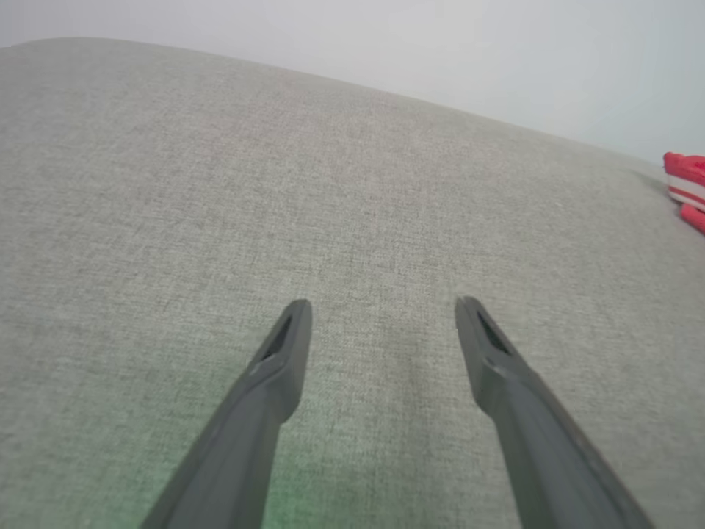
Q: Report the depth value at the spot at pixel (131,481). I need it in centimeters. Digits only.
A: 10.6
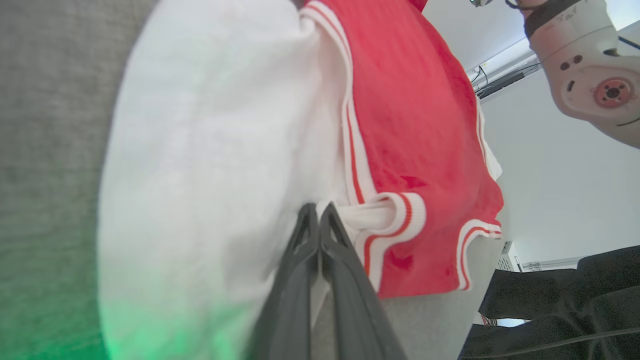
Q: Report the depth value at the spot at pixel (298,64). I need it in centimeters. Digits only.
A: 11.3
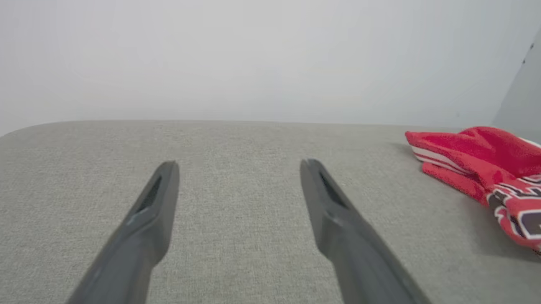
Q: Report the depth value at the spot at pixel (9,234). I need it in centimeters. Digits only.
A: 25.6
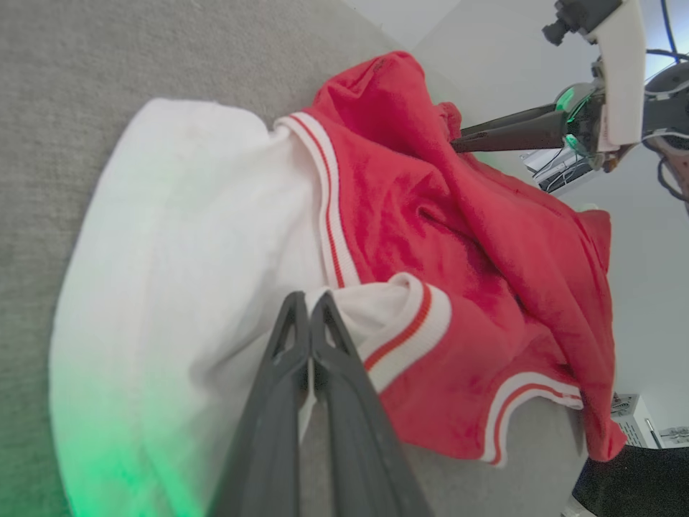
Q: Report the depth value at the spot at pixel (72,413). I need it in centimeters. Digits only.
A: 6.8
